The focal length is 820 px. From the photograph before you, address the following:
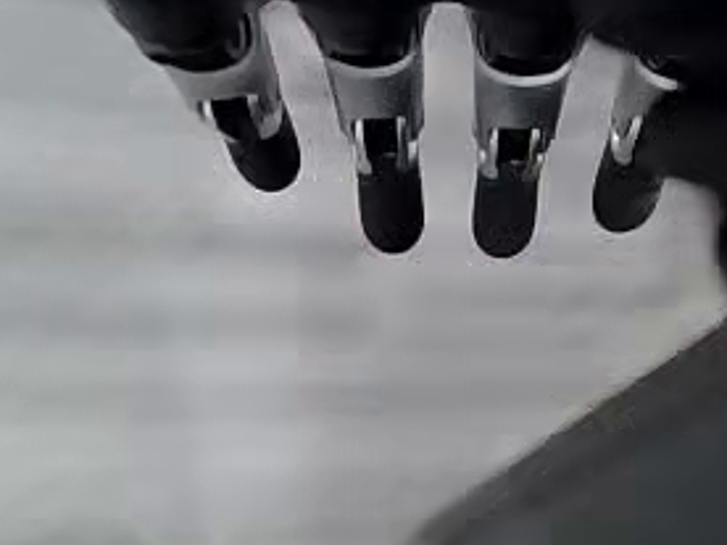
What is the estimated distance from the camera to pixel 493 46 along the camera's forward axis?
126mm

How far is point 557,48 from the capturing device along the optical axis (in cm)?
11.9

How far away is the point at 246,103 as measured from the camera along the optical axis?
15.5cm

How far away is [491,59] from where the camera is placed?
134 millimetres

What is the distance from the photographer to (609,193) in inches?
6.45
